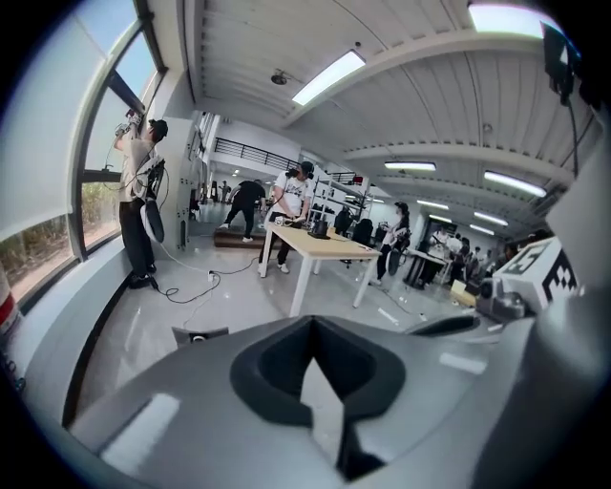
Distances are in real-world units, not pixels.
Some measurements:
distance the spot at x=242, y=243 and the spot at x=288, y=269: 1.13 metres
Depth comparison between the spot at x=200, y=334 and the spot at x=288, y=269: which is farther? the spot at x=288, y=269
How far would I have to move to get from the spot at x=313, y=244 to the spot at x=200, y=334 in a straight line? 0.90 metres
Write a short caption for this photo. People working in a bright robotics workshop
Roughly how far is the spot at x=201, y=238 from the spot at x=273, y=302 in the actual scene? 2.19 metres
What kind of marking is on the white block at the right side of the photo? Black and white square marker patterns
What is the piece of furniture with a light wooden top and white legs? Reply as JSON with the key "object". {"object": "table"}
